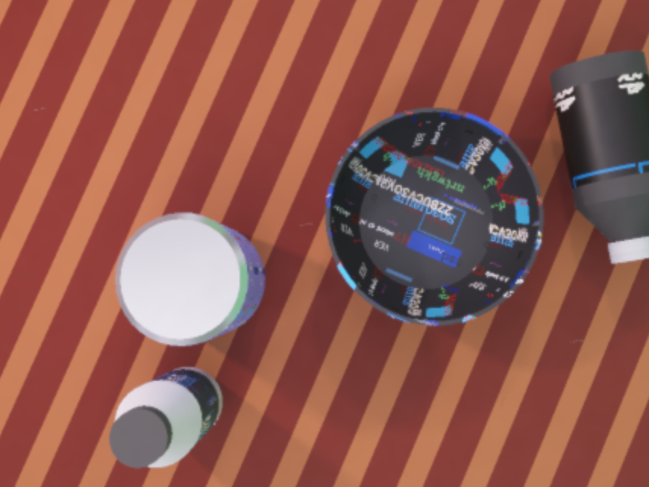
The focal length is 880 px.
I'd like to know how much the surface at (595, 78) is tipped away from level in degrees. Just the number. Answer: 22
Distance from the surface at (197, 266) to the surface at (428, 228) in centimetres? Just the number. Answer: 17
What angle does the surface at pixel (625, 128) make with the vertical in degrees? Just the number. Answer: 90
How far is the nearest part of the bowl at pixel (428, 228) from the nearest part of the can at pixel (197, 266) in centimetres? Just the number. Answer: 5
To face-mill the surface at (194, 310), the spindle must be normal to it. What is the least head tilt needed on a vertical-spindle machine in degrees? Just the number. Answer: 0
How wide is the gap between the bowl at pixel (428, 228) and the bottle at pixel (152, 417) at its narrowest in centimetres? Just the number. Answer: 11
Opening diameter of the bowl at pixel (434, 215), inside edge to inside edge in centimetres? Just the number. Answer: 13
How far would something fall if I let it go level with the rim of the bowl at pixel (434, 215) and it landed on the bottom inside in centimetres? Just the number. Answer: 5
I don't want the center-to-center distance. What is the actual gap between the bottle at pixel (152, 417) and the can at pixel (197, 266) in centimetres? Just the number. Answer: 2
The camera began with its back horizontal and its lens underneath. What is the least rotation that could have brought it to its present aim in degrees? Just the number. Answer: 3
